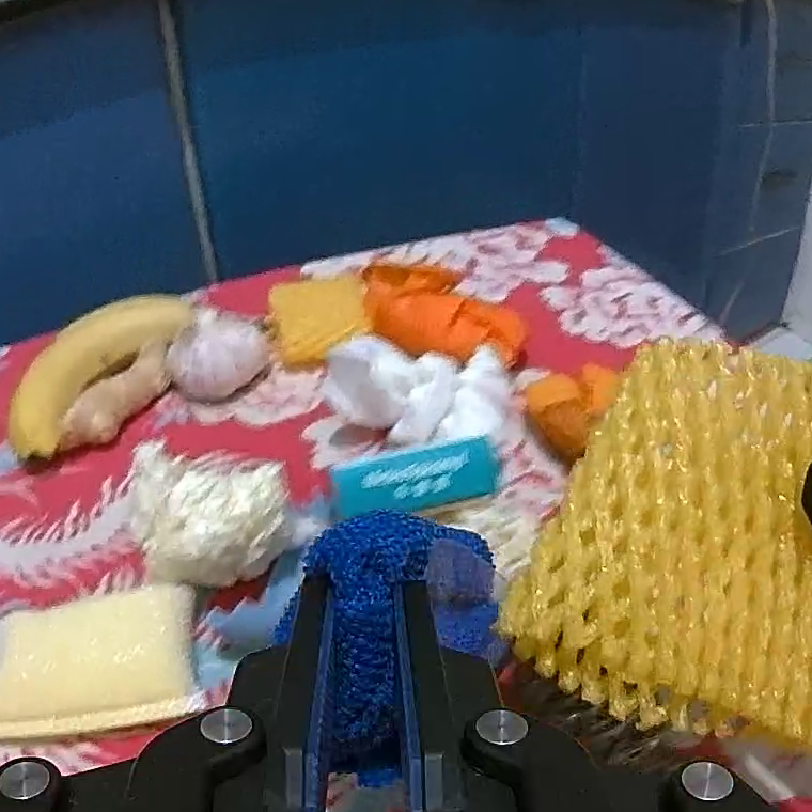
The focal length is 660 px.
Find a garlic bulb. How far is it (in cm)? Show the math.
Position in the image: (216, 370)
Opposite edges: (171, 343), (265, 374)
Span in pixels = √((265 - 171)² + (374 - 343)²) = 99 px
True span ≈ 5.3 cm
Depth = focal length · true span / span in pixels = 660 · 5.3 / 99 = 35.3 cm
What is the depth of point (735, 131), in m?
0.871
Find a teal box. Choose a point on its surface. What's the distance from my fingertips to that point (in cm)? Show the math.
Where the fingertips would meet: at (369, 598), depth ≈ 13.1 cm
Teal box: at (419, 477), depth ≈ 19.3 cm
Ahead = object depth - fingertip depth = 19.3 - 13.1 = 6.2 cm
Right of the fingertips ≈ 1.4 cm
Down from the fingertips ≈ -2.0 cm
Straight-line distance = √(ahead² + right² + down²) = √(6.2² + 1.4² + (-2.0)²) = 6.7 cm
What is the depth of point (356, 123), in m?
0.586
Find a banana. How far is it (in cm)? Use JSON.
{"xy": [88, 370], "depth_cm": 35.0}
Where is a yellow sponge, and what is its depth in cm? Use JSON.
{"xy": [88, 669], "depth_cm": 20.1}
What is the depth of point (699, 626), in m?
0.111
